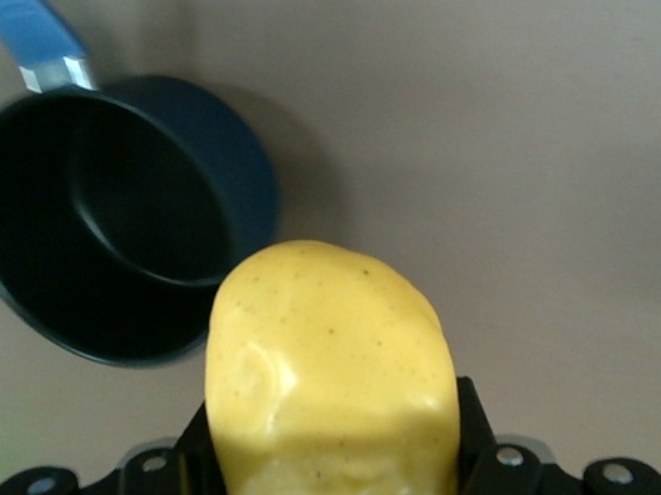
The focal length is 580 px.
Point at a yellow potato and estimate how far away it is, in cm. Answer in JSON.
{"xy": [331, 402], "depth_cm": 11.4}
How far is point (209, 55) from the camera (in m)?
0.357
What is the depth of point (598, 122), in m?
0.327
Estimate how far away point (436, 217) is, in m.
0.366
